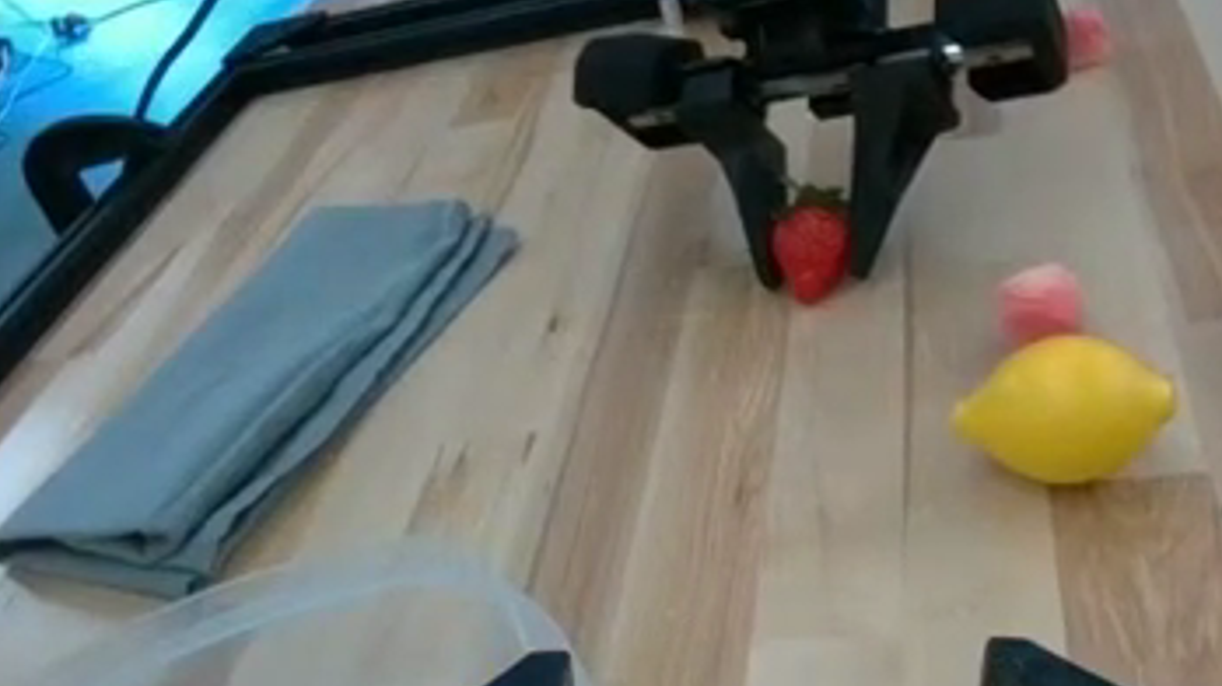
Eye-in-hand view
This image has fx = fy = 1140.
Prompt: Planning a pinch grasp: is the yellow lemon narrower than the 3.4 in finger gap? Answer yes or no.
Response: Yes

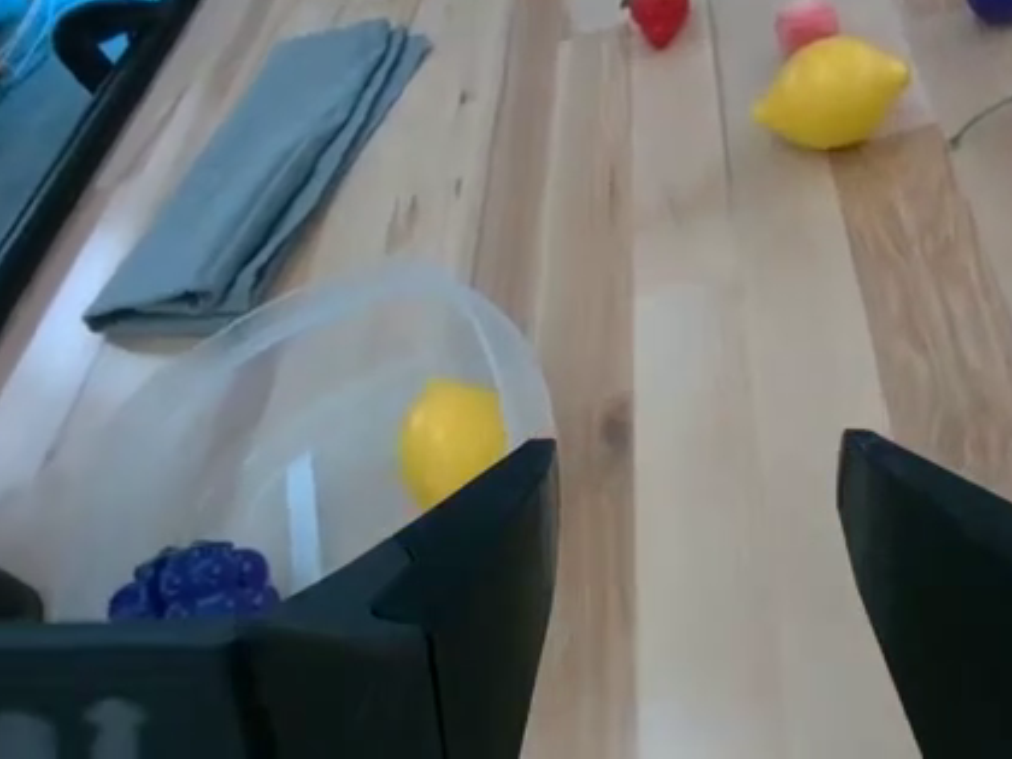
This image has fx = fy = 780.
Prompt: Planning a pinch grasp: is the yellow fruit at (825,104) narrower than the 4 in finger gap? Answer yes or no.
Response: Yes

